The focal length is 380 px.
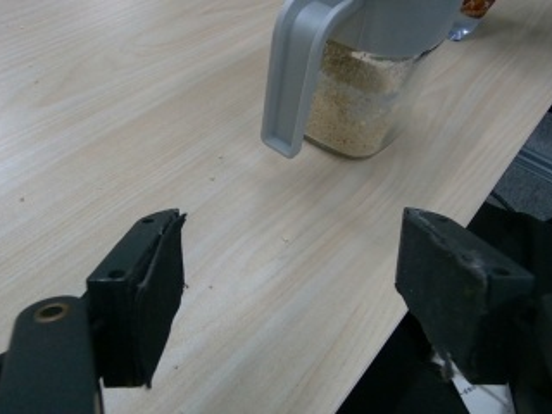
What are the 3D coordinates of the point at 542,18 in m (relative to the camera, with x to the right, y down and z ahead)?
(0.247, -0.176, 0.355)

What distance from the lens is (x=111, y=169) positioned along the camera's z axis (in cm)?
20.3

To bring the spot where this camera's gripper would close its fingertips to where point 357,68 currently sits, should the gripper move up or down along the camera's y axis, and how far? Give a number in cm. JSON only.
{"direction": "up", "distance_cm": 7.4}

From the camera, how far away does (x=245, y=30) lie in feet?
0.990

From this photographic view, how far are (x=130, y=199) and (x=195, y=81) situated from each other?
10.5 centimetres

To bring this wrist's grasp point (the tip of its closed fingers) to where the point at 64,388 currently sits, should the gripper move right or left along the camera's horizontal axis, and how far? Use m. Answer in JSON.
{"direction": "left", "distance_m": 0.034}

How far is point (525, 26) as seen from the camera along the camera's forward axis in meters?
0.342

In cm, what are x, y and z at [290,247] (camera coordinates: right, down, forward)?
(0.7, 2.0, 18.4)

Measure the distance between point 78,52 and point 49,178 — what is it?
0.397 ft

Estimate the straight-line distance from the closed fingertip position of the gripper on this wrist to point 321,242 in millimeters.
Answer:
76

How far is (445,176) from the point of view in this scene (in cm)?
22.2

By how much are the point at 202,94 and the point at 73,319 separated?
0.684 ft

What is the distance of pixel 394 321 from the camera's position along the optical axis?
0.166 m

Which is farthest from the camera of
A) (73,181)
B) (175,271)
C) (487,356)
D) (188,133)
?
(188,133)

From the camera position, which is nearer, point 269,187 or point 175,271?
point 175,271

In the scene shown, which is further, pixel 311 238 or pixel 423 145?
pixel 423 145

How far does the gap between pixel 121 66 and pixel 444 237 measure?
0.252 m

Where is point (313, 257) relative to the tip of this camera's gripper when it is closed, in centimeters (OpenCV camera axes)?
(1.2, 1.7, 6.8)

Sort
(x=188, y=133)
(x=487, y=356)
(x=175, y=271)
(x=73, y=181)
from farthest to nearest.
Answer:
(x=188, y=133) → (x=73, y=181) → (x=175, y=271) → (x=487, y=356)

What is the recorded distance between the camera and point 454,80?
282mm

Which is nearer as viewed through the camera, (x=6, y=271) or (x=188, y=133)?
(x=6, y=271)

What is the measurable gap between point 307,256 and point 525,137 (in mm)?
177

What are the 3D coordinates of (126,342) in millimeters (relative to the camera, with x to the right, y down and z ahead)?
(-28, 25, 68)

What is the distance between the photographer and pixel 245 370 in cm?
14.9

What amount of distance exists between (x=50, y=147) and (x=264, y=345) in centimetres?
16.4

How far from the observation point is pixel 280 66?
16.3 cm

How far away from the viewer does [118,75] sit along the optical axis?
25.4 cm
